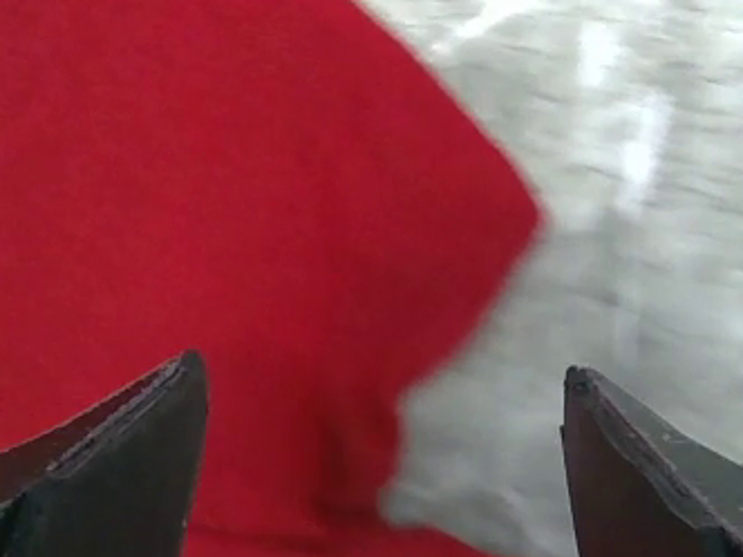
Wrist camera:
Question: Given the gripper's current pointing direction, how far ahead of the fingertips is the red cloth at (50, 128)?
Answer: 71 millimeters

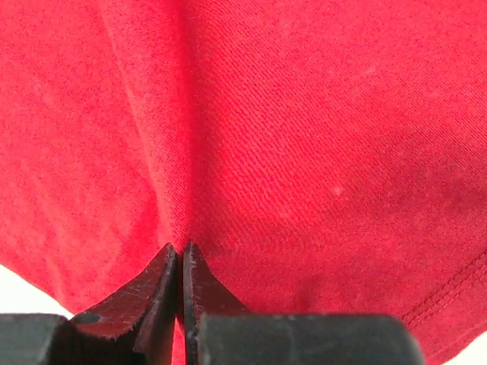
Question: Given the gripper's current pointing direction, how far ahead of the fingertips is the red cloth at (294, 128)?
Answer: 36 millimeters

